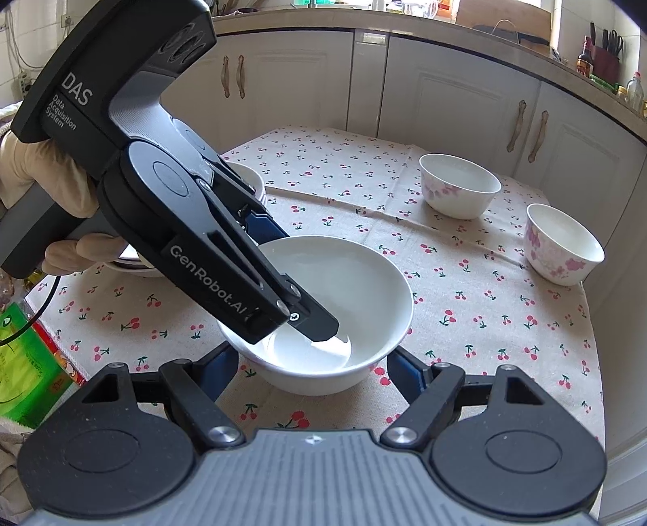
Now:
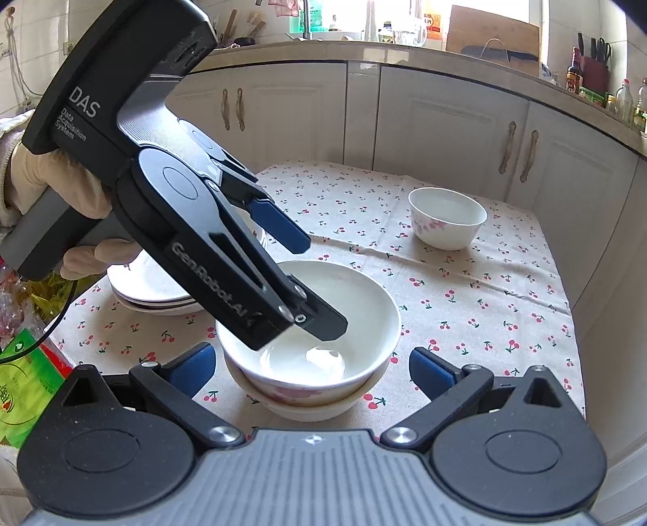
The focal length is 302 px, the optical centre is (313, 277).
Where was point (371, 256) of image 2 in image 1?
[379, 220]
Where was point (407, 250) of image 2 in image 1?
[416, 216]
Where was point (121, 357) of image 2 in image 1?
[102, 324]
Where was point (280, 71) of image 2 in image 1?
[284, 38]
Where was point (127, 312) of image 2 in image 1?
[112, 274]
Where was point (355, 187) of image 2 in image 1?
[360, 153]
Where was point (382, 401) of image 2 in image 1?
hidden
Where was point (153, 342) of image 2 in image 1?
[137, 306]
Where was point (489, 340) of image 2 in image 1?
[507, 314]
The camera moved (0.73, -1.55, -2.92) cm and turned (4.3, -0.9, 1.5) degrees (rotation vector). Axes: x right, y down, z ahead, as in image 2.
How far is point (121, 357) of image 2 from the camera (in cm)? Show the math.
Match in image 1: (102, 324)
Lens distortion: too large to triangulate
Depth by eye ≈ 23.3 cm
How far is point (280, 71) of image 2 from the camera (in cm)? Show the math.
Match in image 1: (284, 38)
Lens distortion: too large to triangulate
Depth by eye ≈ 69.8 cm
